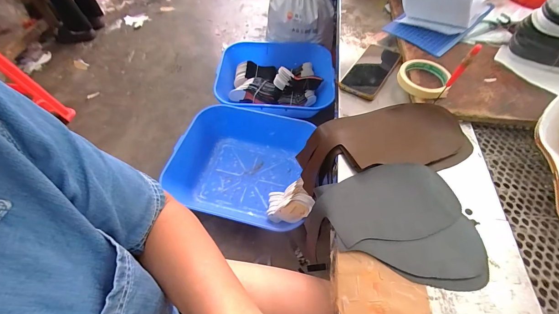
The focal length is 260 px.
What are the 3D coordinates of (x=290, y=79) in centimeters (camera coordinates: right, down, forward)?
(5.9, -42.0, 139.7)

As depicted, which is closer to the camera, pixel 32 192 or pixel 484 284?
pixel 32 192

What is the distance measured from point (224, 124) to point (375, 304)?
1.108m

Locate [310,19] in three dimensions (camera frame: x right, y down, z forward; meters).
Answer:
(0.165, -0.729, 1.367)

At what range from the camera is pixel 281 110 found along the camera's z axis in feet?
4.122

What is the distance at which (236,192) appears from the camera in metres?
1.171

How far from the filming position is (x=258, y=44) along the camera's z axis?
1.494 meters

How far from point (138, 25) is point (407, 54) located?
1935 millimetres

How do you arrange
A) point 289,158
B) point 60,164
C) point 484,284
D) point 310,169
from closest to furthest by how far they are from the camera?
point 60,164
point 484,284
point 310,169
point 289,158

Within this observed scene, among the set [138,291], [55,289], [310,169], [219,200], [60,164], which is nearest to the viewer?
[55,289]

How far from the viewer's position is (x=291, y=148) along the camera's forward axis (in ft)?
4.189

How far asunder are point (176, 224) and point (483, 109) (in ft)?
1.742

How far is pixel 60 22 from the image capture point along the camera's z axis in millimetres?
1609

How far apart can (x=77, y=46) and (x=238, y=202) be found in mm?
1579

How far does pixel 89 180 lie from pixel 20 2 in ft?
6.961

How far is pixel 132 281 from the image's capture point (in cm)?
20.1

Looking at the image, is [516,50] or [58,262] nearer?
[58,262]

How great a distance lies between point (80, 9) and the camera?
1.663 m

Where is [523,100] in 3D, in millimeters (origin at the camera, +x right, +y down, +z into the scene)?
(444, -103, 471)

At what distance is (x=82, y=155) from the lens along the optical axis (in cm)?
20.4

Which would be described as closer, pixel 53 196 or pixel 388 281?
pixel 53 196

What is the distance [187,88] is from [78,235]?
4.726ft

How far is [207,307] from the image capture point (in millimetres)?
204
